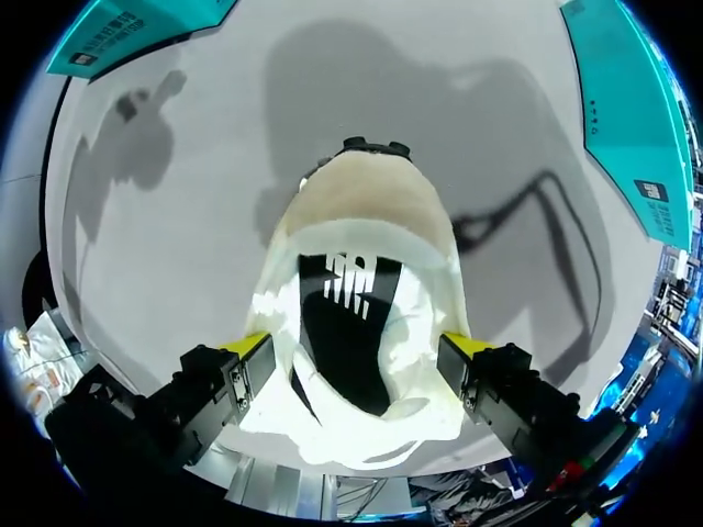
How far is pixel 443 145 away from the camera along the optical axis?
0.506ft

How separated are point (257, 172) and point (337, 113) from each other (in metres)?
0.075

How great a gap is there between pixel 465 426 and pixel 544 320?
189mm

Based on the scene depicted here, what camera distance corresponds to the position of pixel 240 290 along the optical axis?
0.601 feet

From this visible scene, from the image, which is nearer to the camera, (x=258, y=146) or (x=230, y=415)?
(x=230, y=415)

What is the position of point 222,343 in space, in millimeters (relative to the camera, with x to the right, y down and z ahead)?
(-138, 93, 199)

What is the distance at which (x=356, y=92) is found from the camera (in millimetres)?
144

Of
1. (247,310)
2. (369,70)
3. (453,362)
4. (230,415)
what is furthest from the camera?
(247,310)

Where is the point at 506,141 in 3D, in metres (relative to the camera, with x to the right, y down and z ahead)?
(0.128, -0.095, 0.151)

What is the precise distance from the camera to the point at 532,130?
14.6 centimetres

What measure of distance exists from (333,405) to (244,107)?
23.3cm

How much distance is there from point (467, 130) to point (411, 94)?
5.2 cm

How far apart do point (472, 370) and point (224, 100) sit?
24.1 cm

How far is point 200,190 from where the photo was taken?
161mm

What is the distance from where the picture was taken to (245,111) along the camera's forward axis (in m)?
0.145

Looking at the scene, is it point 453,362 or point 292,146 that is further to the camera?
point 292,146

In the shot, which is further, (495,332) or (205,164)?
(495,332)

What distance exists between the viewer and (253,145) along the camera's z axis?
153 millimetres

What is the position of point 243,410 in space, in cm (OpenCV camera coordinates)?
(-4.4, 6.1, 6.8)

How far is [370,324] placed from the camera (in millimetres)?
141

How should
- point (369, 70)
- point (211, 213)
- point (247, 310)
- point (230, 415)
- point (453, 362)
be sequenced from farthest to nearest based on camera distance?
point (247, 310), point (211, 213), point (369, 70), point (453, 362), point (230, 415)

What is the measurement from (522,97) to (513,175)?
84 mm

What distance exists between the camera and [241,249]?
0.174m
